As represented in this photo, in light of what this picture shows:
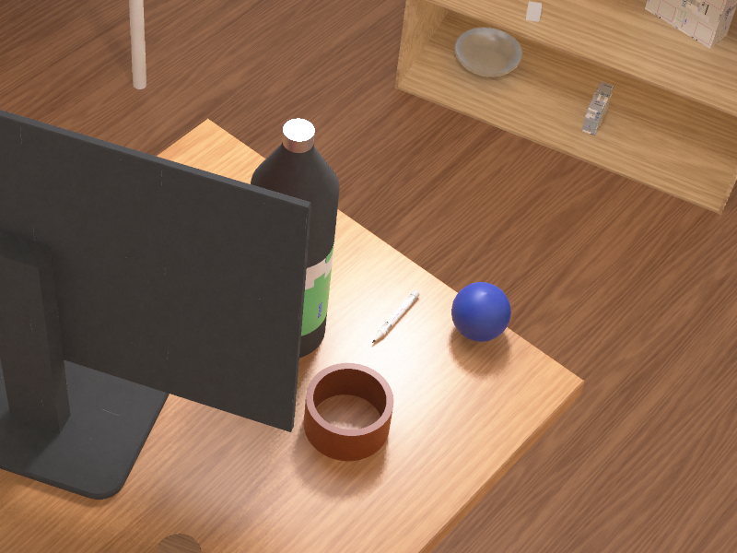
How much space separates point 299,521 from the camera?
5.085ft

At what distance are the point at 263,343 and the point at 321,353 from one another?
0.960 feet

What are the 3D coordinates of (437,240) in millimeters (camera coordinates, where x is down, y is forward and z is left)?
(-71, 3007, -134)

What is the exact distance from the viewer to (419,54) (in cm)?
332.4

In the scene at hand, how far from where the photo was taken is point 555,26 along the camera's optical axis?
3028 mm

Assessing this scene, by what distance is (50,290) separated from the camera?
4.658 feet

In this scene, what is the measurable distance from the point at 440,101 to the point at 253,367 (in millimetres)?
1884

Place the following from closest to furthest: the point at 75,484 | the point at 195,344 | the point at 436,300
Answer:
the point at 195,344
the point at 75,484
the point at 436,300

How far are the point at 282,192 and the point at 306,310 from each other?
174 mm

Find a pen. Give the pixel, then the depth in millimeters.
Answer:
[396, 314], 1714 millimeters

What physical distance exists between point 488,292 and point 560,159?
1.544 m

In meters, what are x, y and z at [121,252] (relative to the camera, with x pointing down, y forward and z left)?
(-0.022, 1.359, 0.218)

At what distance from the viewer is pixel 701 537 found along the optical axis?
103.71 inches

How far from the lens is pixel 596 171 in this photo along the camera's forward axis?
315.8 centimetres

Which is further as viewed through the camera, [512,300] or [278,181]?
[512,300]

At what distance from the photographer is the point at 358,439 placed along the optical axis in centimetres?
156.8

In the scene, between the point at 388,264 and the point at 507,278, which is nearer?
the point at 388,264

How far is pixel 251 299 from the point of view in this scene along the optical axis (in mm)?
1350
